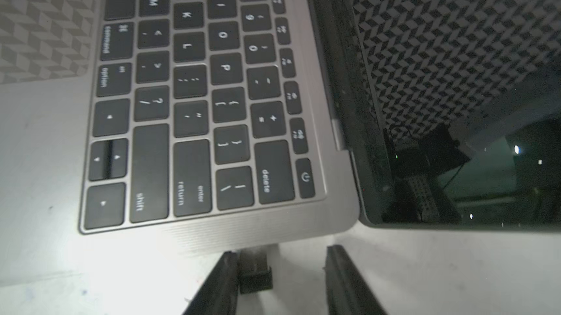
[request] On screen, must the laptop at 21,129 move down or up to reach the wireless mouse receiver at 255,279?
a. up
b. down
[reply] b.
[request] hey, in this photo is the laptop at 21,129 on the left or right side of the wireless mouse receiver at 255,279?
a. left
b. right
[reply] a.
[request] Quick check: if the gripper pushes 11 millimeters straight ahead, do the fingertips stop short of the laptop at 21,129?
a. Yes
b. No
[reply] a.
